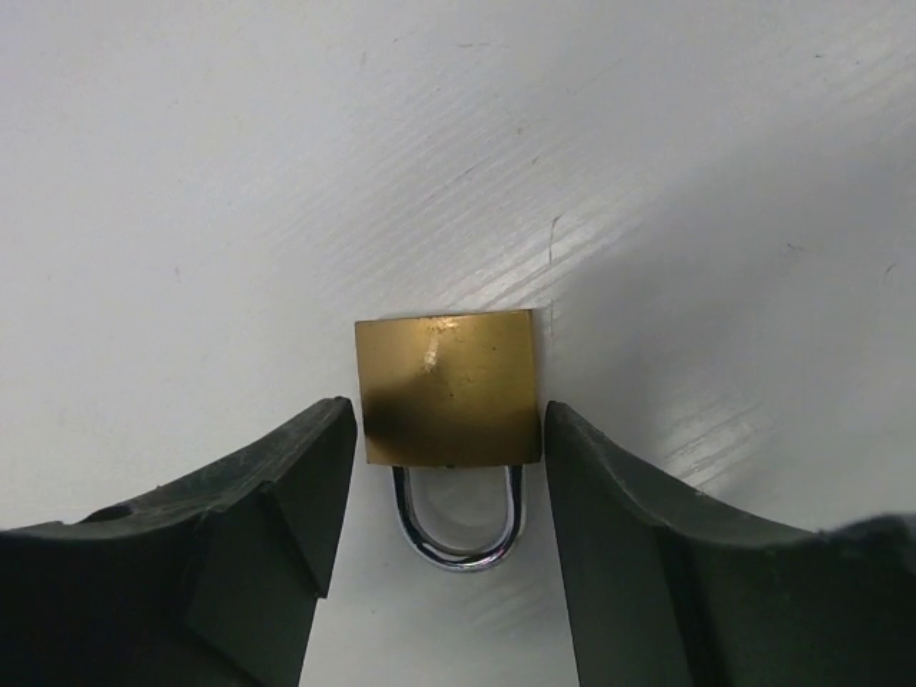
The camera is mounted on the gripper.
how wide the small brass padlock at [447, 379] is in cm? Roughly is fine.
5
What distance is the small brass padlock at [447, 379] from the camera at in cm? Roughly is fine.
15
